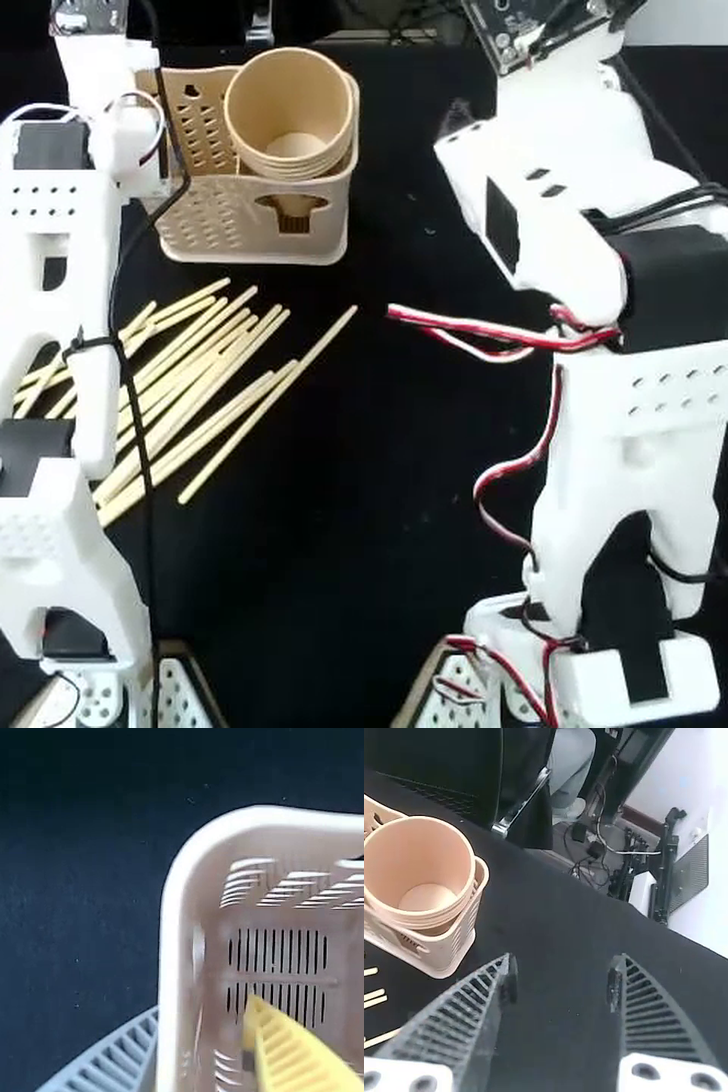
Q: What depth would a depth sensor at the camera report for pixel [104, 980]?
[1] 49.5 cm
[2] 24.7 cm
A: 2
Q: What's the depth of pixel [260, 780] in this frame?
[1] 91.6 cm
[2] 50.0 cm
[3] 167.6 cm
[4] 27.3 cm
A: 4
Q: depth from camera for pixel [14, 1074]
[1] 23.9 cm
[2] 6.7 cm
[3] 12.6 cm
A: 1
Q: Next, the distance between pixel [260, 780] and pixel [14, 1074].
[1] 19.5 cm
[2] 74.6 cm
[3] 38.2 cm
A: 1
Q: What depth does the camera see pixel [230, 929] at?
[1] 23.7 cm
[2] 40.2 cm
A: 1
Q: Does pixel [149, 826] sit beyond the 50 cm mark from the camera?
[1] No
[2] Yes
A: 1
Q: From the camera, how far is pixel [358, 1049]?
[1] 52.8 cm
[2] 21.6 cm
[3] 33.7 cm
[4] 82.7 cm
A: 2
